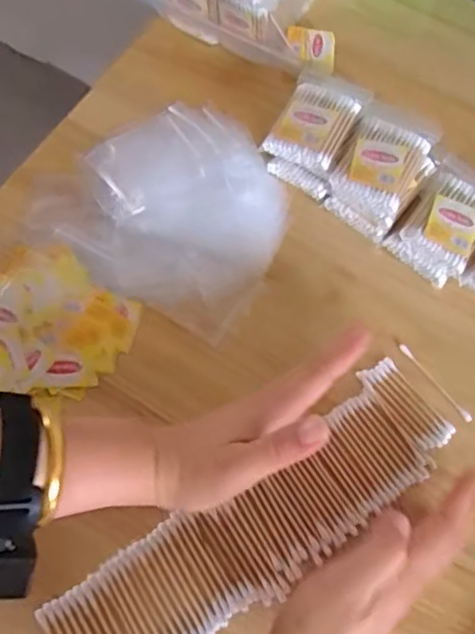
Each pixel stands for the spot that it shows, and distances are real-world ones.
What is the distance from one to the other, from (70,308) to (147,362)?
71 mm

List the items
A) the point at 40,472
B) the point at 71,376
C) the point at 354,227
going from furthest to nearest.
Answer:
the point at 354,227 → the point at 71,376 → the point at 40,472

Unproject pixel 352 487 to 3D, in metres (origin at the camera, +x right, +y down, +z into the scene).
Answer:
(0.080, 0.115, 0.443)

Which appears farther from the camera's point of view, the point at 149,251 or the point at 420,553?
the point at 149,251

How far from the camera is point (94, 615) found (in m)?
0.41

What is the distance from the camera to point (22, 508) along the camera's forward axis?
347 millimetres

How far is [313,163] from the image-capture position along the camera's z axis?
0.49m

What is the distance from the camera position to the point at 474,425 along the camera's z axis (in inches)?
18.08

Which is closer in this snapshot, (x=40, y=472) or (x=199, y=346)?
(x=40, y=472)

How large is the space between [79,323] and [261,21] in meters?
0.29

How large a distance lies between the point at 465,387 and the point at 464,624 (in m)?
0.15

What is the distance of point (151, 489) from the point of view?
1.233 ft

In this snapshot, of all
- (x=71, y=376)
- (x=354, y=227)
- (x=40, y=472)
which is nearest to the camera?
(x=40, y=472)

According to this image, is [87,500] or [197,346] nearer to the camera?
[87,500]

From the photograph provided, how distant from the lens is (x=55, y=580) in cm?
42.3

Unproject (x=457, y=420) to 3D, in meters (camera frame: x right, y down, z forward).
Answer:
(0.159, 0.073, 0.460)

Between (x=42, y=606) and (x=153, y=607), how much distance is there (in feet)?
0.23

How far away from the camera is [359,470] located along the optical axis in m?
0.45

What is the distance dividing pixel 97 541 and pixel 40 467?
0.10m

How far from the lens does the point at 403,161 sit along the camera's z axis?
47.8cm

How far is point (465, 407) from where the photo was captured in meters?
0.46

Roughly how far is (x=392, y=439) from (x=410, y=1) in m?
0.46

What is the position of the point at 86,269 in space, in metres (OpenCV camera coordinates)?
(-0.118, -0.039, 0.493)
